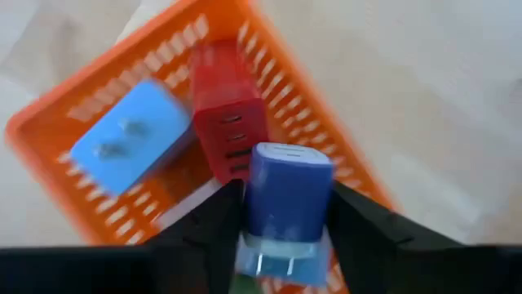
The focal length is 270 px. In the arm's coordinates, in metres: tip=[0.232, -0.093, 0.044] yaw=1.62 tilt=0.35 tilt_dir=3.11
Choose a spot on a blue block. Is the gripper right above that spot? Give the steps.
Blue block: at (287, 196)
Where the gripper would land: (286, 191)
Gap right in the picture ≈ -0.002 m
Gap up in the picture ≈ 0.002 m
Picture right, in the arm's axes = (cos(yaw), sin(yaw)) = (cos(1.62), sin(1.62)) = (-0.049, 0.999)
Picture up, in the arm's axes = (-sin(yaw), cos(yaw)) = (-0.999, -0.049)
Move = gap right × picture right + gap up × picture up = -0.002 × (-0.049, 0.999) + 0.002 × (-0.999, -0.049) = (-0.002, -0.002) m
Goal = tip + move = (0.232, -0.093) + (-0.002, -0.002) = (0.230, -0.095) m
Length of the move = √((-0.002)² + (-0.002)²) = 0.003 m
Lined up (within 0.02 m)? 0.003 < 0.02, so yes
